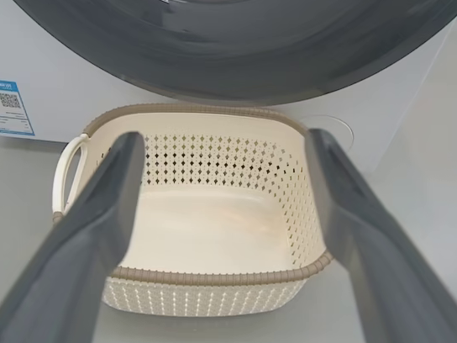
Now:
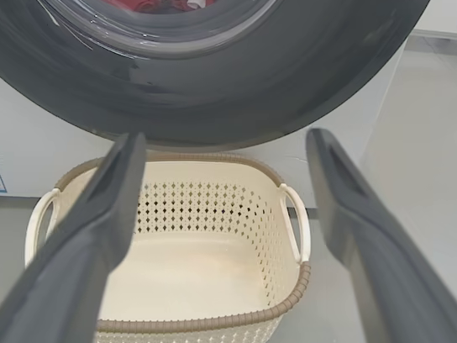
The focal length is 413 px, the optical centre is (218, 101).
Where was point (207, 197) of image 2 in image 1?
[236, 152]
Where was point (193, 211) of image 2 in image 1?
[221, 165]
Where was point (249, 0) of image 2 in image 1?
out of view
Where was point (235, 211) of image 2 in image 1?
[264, 168]
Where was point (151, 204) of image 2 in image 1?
[178, 156]
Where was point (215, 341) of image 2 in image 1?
[240, 296]
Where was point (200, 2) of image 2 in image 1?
out of view
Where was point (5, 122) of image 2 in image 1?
[33, 64]
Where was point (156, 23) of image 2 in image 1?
out of view
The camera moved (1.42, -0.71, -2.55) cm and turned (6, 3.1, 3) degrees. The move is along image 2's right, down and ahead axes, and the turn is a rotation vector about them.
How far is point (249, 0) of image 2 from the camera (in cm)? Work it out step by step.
In image 1: out of view, so can't triangulate
Depth by eye ≈ 43.3 cm
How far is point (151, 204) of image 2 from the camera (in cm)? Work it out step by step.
In image 1: (178, 156)
Lens distortion: small
Corrected for the turn = (178, 156) rotated by (-6, -3.1, -3) degrees = (158, 204)
Disparity in x = 158 − 151 = 7 px, too small to triangulate
Depth by eye ≈ 56.3 cm
